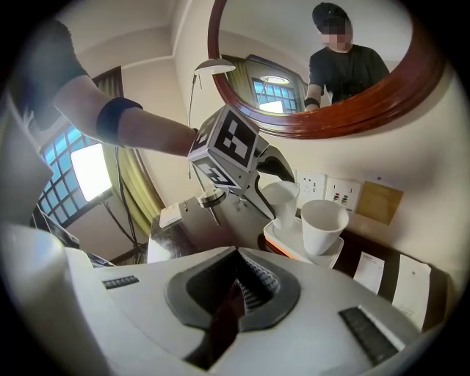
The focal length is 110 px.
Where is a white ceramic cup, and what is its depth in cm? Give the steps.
Position in the image: (281, 194)
Endpoints: (280, 181), (280, 228)
Span in the image = 228 - 181 = 47 px
Actual span ~ 10.7 cm
Distance = focal length * actual span / span in the image = 110 * 10.7 / 47 = 25.0 cm
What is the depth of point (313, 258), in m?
0.180
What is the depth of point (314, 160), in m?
0.265
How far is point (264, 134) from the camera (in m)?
0.373
